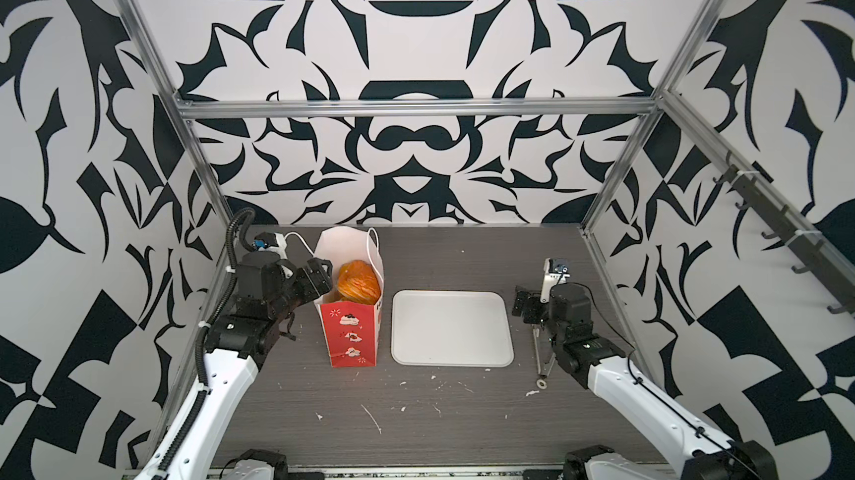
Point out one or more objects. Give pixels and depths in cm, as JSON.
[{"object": "white plastic tray", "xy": [429, 328], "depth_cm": 98.5}]
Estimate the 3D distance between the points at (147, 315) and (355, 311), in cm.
49.9
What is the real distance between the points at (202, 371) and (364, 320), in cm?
34.4
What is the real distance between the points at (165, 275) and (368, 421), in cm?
61.7
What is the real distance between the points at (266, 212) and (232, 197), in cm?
11.2
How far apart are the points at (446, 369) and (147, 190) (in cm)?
81.8
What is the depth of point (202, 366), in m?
0.480
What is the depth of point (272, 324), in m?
0.553
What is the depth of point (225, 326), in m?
0.529
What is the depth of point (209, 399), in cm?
45.7
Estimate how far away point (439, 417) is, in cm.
85.1
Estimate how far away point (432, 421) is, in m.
0.858
